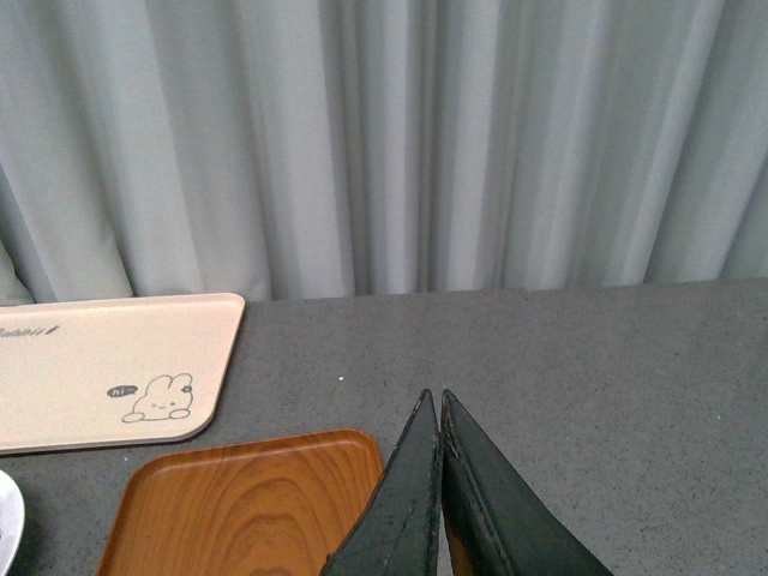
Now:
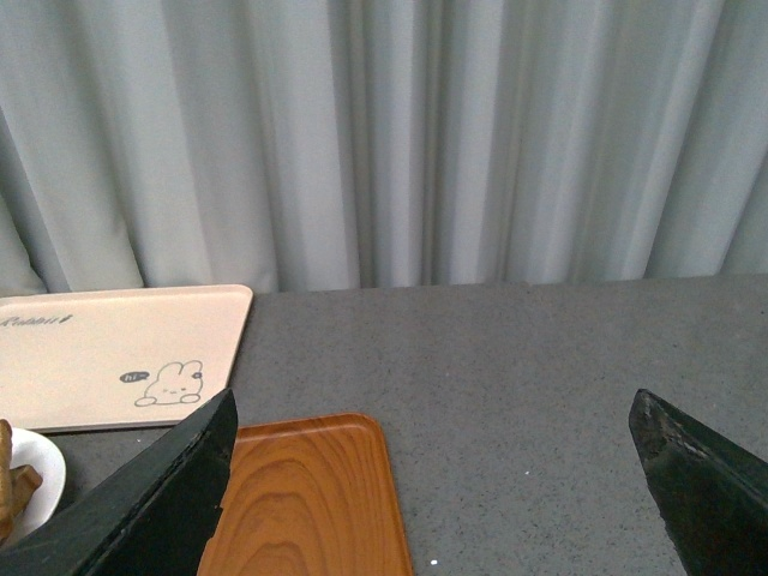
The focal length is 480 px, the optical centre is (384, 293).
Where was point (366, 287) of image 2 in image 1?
[361, 294]
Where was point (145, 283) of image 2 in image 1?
[135, 292]
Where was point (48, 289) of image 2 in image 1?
[34, 299]
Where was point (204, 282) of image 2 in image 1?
[195, 291]
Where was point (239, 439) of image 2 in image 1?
[229, 457]
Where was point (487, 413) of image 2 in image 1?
[486, 427]
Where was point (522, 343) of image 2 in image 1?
[521, 352]
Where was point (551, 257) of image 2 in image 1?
[549, 262]
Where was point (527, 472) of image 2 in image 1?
hidden
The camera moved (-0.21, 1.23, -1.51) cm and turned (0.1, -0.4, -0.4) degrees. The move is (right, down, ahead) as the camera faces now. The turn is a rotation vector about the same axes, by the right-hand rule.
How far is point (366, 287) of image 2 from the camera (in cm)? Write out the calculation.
Same point in image 1: (361, 294)
Lens distortion: small
With the camera's turn undone = (361, 294) rotated by (-0.1, 0.4, 0.4) degrees = (364, 295)
Shift in y = 295 - 287 = 8 px, too small to triangulate
Depth ~ 75.1 cm
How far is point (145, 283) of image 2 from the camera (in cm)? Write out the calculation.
Same point in image 1: (135, 292)
Lens distortion: small
With the camera's turn undone = (135, 292) rotated by (-0.1, 0.4, 0.4) degrees = (139, 291)
Shift in y = 291 - 283 = 8 px, too small to triangulate
Depth ~ 70.9 cm
